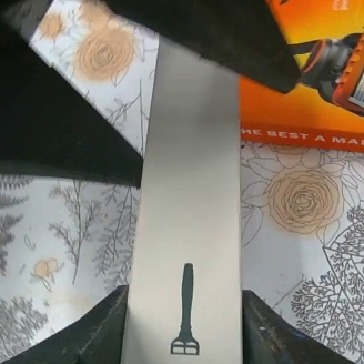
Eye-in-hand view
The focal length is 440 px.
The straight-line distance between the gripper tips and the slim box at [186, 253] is 2.3 cm.
